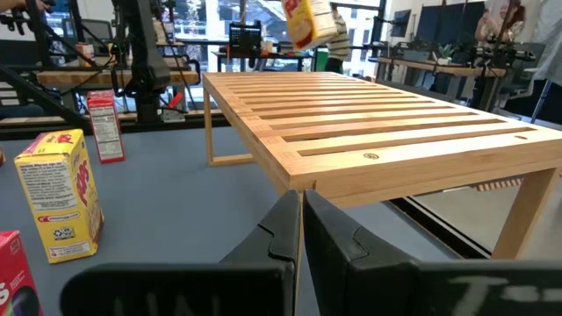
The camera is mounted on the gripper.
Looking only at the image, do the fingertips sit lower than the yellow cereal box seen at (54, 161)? yep
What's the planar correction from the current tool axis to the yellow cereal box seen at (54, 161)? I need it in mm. 217 left, then 40 down
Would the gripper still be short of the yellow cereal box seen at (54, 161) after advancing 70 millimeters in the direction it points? yep
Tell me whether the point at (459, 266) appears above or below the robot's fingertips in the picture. below
